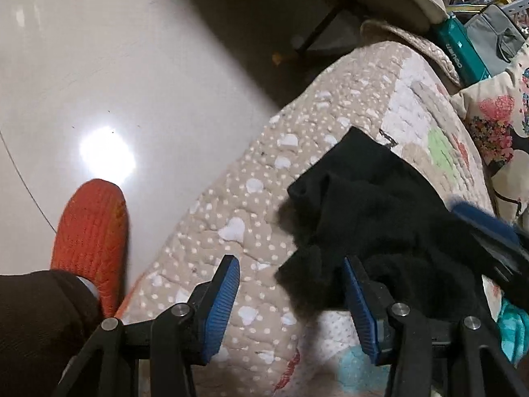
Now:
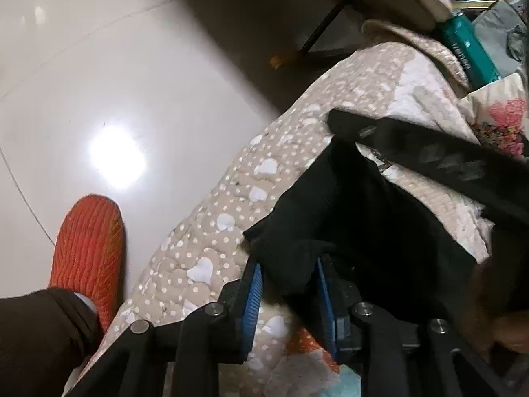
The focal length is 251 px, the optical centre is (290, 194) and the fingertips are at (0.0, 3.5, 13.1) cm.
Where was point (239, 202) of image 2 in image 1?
[265, 169]
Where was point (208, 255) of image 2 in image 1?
[239, 215]
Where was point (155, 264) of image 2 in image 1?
[184, 227]
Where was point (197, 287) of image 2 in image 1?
[230, 246]
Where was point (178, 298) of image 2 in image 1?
[209, 257]
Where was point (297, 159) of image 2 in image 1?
[315, 134]
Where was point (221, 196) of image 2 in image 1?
[247, 164]
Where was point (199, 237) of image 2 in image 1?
[229, 199]
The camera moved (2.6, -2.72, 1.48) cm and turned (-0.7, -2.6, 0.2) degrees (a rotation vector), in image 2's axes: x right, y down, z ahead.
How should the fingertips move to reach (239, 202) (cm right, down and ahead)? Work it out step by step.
Same point in image 1: (265, 169)
Lens distortion: small
With the camera's turn undone = (265, 169) rotated by (0.7, 2.6, -0.2) degrees = (276, 166)
Shift in x = 276 - 239 = 37 px
Pixels from centre = 276 - 290 = -14 px
Depth = (focal length * move right - pixels from centre * move ahead) / shift = (251 * 2.6 - (-14) * 1.48) / 37 = (652.6 - (-20.72)) / 37 = 673.32 / 37 = 18.2 cm
Right of the camera = (x - centre x) * depth / focal length = (239 - 290) * 18.2 / 251 = -3.7 cm
Down from the camera = (y - centre y) * depth / focal length = (202 - 194) * 18.2 / 251 = 0.6 cm
Offset = (right, down, depth) - fingertips = (-3.7, 0.6, 18.2) - (0.0, 3.5, 13.1) = (-3.7, -2.9, 5.1) cm
Is that point where the fingertips would close? no
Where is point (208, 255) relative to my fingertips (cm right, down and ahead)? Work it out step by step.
Same point in image 1: (239, 215)
Lens distortion: too large to triangulate
Estimated depth ~ 15.2 cm
Right of the camera ~ -5.3 cm
Down from the camera ~ 3.9 cm
Offset = (right, down, depth) - fingertips = (-5.3, 3.9, 15.2) - (0.0, 3.5, 13.1) = (-5.3, 0.4, 2.1) cm
Is that point where the fingertips would close? no
